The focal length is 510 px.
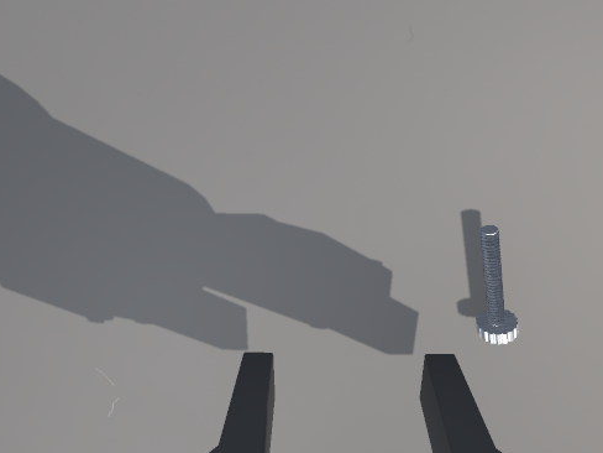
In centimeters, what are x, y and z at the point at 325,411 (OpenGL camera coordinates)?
(0.9, -6.6, -18.4)

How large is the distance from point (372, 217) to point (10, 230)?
108 millimetres

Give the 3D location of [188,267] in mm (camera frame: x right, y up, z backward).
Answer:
(-35, -13, -156)

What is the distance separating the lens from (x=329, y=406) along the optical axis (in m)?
0.183

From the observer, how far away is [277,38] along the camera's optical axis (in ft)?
0.397

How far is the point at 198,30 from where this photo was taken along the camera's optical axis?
12.1 centimetres

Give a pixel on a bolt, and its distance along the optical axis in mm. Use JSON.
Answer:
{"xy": [494, 317], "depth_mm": 150}

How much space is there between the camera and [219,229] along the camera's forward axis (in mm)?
149

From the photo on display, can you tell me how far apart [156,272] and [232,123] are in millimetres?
55

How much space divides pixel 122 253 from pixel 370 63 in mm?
91

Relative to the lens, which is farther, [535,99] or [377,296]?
[377,296]

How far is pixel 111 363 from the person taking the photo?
177 millimetres

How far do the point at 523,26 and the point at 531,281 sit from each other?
0.246 ft

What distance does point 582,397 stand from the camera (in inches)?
6.91

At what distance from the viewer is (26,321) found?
17.0cm

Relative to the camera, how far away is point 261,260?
153 millimetres
